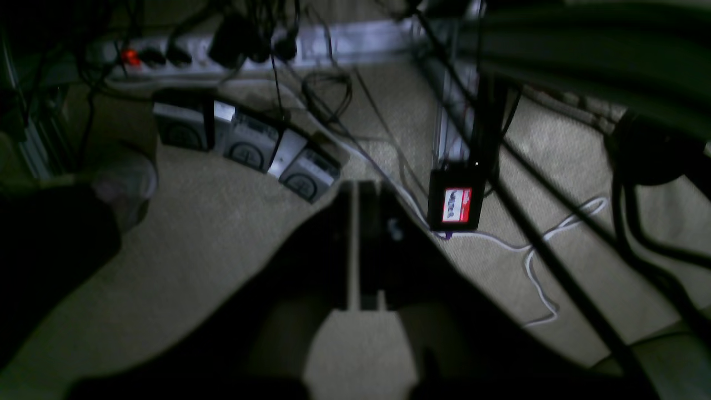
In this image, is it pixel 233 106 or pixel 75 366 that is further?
pixel 75 366

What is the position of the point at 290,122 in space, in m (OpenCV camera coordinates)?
(-0.139, -0.159, 0.594)

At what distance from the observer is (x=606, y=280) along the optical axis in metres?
0.81

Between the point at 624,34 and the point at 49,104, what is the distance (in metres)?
0.84

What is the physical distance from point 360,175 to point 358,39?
270 mm

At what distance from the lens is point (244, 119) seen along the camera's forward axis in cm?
56.4

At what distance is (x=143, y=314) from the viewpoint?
87.7cm

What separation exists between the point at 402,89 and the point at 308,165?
0.23 meters

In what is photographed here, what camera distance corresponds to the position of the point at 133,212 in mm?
629

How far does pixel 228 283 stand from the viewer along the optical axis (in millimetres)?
796

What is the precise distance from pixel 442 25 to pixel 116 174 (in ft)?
2.13

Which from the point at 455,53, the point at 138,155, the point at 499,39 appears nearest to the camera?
the point at 499,39

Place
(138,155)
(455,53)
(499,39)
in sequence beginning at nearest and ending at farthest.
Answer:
(499,39) < (455,53) < (138,155)

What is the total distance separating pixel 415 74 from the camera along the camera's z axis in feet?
1.79

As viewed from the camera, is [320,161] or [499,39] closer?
[499,39]

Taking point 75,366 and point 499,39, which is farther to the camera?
point 75,366

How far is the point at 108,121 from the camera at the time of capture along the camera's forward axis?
0.59 meters

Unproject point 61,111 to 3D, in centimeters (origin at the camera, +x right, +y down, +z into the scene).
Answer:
(-59.3, -18.2, 58.7)

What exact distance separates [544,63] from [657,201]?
2.332 ft

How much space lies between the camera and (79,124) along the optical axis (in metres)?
0.60

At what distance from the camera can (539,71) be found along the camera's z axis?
0.824 feet

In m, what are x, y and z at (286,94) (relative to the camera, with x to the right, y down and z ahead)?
(-0.141, -0.204, 0.565)

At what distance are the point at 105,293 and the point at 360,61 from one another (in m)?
0.93
